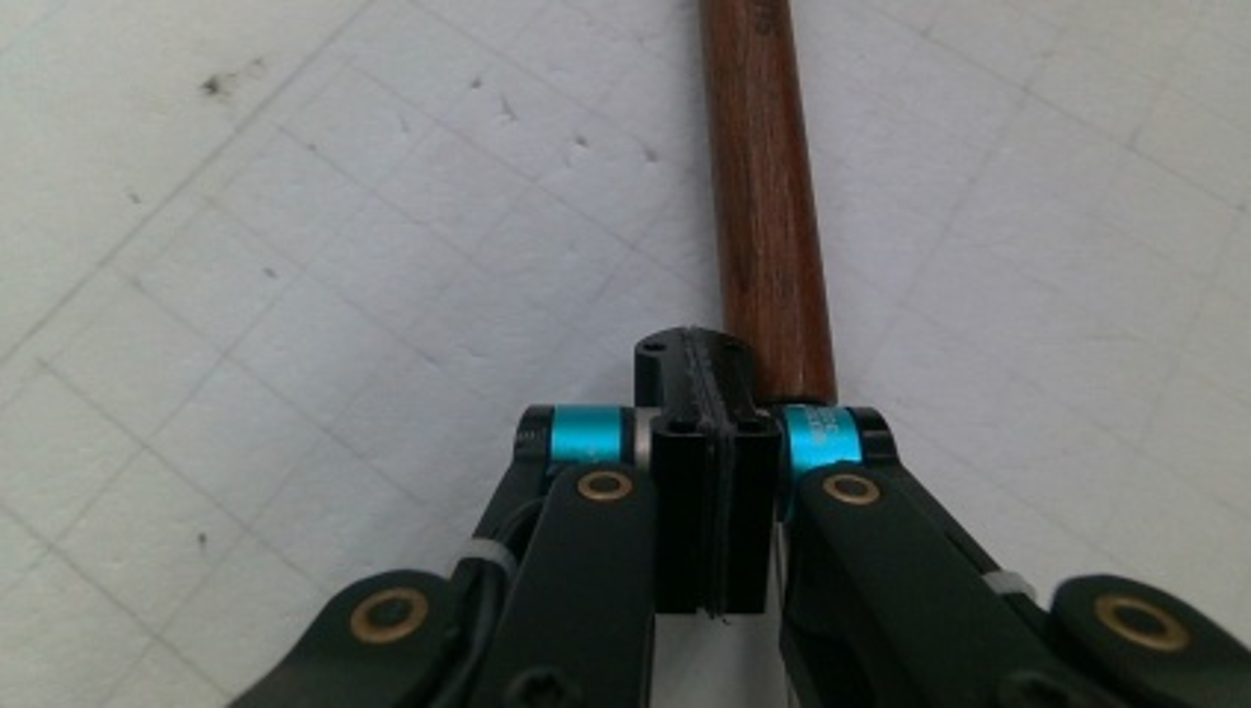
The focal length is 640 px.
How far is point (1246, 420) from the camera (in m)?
0.116
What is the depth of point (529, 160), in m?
0.126
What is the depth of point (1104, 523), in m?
0.110
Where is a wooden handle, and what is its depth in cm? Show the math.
Location: (762, 181)
Edges: (717, 206), (808, 196)
Size in the image = √((808 − 717)² + (206 − 196)²) = 92 px
Actual size ≈ 1.4 cm
Distance from the camera = focal length × actual size / size in the image = 640 × 1.4 / 92 = 9.7 cm
